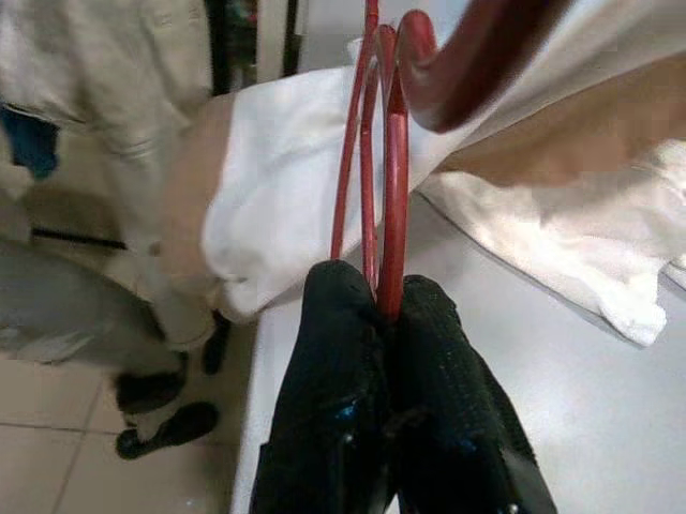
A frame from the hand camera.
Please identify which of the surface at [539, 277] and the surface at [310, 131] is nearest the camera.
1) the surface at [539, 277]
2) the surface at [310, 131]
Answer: 2
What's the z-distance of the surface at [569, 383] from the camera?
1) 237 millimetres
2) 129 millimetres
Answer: 1
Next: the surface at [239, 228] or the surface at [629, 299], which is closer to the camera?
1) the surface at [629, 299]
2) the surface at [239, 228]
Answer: 2
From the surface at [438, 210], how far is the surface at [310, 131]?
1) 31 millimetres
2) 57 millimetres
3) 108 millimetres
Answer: 3
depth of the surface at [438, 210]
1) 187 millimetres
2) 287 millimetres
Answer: 2
